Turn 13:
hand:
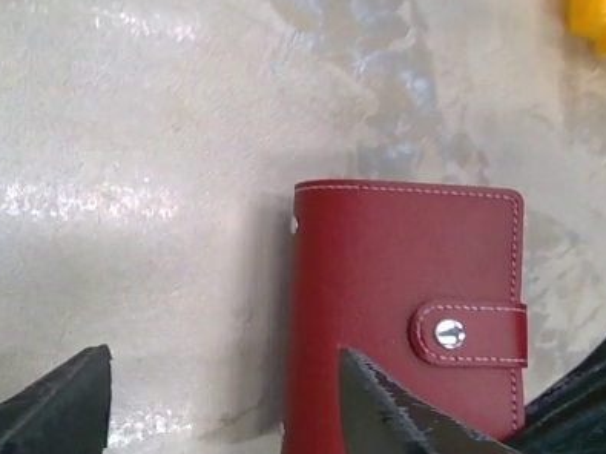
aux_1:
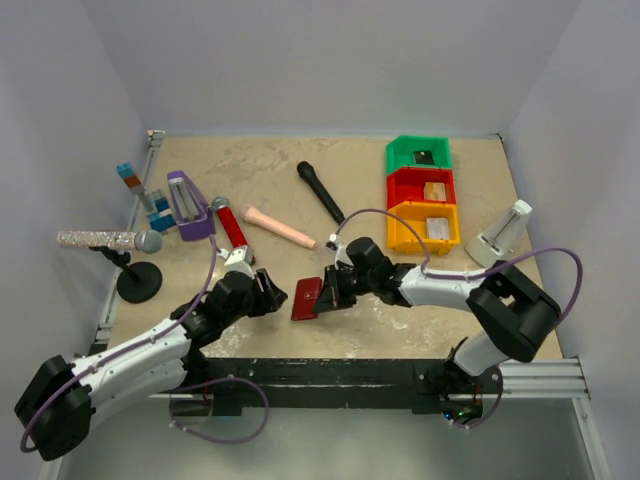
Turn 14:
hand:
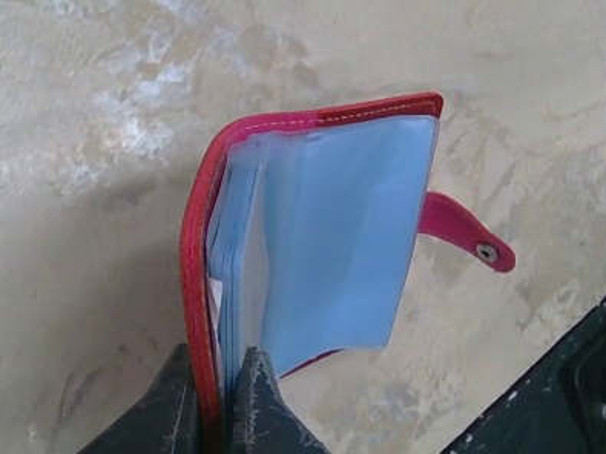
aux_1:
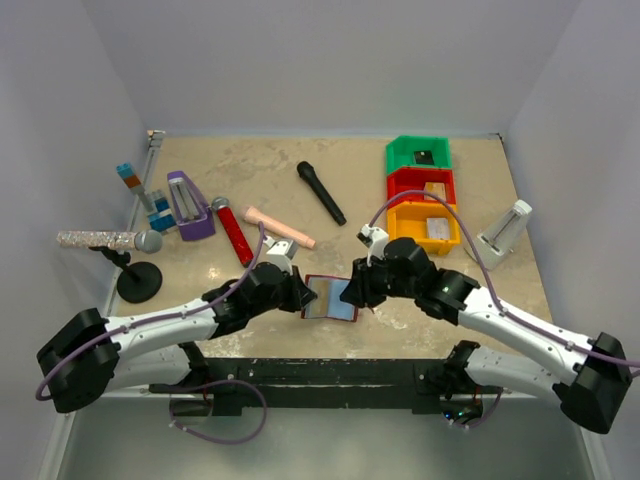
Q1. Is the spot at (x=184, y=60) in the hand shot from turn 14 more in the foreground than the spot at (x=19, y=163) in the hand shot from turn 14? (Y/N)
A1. N

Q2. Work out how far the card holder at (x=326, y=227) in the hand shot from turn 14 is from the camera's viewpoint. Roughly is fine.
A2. 0.18 metres, roughly.

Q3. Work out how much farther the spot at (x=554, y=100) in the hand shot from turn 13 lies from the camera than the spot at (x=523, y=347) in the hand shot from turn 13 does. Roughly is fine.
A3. Looks like 0.18 metres.

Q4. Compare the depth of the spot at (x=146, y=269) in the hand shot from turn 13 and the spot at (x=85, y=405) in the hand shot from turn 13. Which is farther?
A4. The spot at (x=146, y=269) in the hand shot from turn 13 is deeper.

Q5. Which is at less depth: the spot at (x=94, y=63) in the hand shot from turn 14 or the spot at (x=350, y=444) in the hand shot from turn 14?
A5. The spot at (x=94, y=63) in the hand shot from turn 14 is nearer the lens.

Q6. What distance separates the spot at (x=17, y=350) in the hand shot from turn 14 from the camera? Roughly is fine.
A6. 0.18 metres.

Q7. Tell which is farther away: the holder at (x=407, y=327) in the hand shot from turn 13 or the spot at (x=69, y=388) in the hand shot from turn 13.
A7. The holder at (x=407, y=327) in the hand shot from turn 13 is further.

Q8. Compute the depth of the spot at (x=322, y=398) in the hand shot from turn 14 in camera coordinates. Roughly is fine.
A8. About 0.25 metres.

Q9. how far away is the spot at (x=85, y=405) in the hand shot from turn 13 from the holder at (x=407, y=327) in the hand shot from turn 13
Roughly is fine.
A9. I'd say 0.11 metres.

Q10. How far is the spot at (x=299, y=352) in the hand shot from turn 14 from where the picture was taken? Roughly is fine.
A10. 0.20 metres or so.

